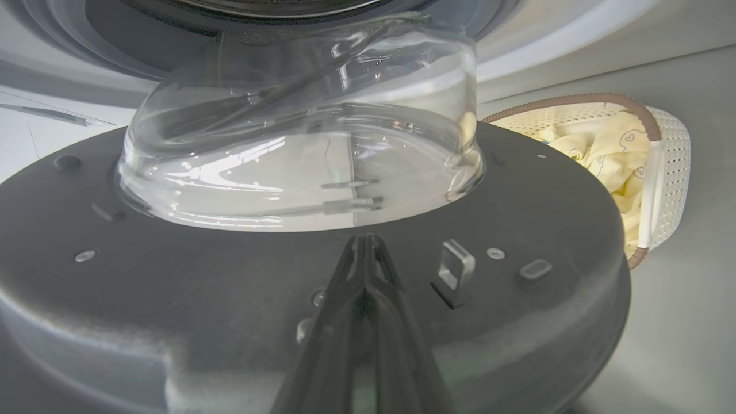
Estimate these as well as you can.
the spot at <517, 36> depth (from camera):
288mm
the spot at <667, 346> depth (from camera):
377mm
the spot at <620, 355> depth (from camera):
434mm
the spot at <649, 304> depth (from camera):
399mm
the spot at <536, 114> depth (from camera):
434mm
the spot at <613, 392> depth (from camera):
444mm
